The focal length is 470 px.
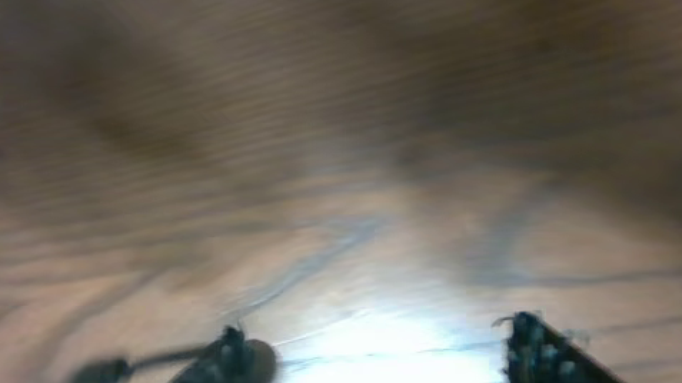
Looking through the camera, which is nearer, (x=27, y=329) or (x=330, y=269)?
(x=330, y=269)

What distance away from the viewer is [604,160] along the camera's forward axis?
0.197 metres

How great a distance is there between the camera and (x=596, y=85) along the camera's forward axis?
0.650ft

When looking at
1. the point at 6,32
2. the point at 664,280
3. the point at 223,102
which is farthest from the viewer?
the point at 6,32

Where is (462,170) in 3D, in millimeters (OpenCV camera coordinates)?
(56, -9, 208)

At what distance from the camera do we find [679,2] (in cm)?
19.2

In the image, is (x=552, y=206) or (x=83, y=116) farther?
(x=83, y=116)

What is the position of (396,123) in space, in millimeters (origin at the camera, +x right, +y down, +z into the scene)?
(26, -31, 215)

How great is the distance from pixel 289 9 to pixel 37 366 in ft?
0.725

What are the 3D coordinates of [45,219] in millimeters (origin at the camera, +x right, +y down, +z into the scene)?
(-152, 14, 247)

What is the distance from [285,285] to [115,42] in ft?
0.495

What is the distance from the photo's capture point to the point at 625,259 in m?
0.194

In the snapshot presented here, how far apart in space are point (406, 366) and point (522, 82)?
5.50 inches

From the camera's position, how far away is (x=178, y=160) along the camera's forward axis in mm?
235

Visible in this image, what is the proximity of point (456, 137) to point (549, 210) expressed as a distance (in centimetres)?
5.3

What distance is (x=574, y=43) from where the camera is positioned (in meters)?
0.201

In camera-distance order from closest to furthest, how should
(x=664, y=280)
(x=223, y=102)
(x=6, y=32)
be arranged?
(x=664, y=280) < (x=223, y=102) < (x=6, y=32)

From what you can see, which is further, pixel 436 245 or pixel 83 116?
pixel 83 116

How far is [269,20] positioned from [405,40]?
6.7 centimetres

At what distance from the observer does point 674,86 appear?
0.192 meters

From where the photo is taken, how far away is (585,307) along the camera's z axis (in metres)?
0.196

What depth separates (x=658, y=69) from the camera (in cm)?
19.3

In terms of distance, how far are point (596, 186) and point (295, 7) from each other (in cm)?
16.2
